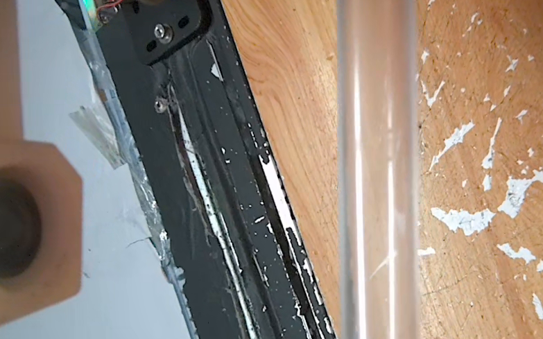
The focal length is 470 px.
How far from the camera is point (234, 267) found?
36.8cm

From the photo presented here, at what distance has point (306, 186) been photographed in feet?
1.083

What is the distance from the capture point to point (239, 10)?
36.3 cm

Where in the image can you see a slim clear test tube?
[376,175]

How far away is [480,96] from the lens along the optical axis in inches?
10.41

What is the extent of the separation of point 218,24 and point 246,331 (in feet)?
0.705

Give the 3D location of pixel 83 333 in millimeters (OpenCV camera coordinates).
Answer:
(-162, 141, 462)

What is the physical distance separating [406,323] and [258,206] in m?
0.278

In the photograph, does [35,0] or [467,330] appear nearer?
[467,330]

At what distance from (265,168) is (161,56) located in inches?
4.75

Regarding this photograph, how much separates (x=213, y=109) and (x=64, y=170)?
0.287 m

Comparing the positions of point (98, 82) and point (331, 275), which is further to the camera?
point (98, 82)

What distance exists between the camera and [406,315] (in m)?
0.080

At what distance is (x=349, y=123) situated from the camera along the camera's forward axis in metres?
0.078

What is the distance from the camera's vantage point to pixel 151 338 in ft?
1.365

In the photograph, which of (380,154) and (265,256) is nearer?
(380,154)

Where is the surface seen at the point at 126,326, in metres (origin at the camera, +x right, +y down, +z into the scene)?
(-0.119, 0.128, 0.431)

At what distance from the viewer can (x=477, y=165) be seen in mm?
264
